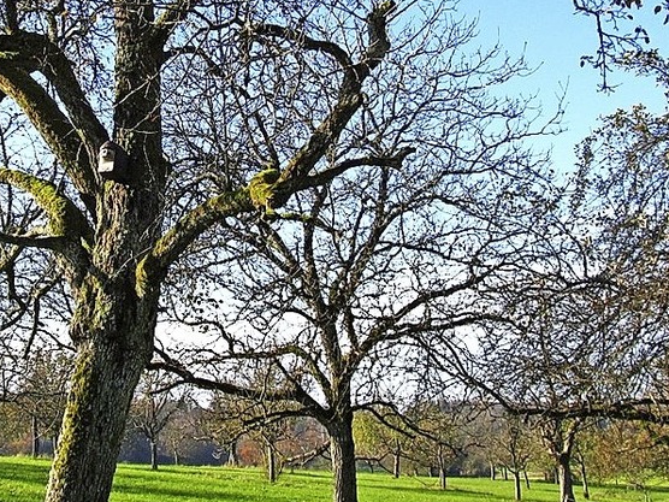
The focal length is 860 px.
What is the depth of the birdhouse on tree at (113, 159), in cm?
758.6
